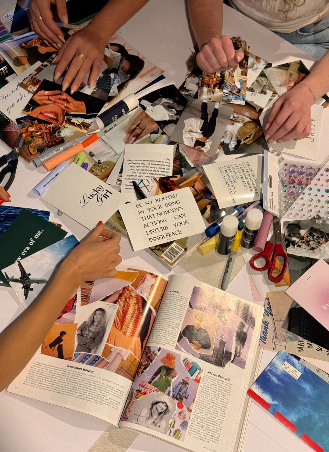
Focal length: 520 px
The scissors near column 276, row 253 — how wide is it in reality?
about 62 millimeters
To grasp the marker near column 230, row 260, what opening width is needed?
about 11 millimeters
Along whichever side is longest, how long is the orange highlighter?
about 125 millimeters
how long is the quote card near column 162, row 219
about 142 millimeters
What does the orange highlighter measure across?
about 18 millimeters
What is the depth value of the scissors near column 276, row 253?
about 951 millimeters
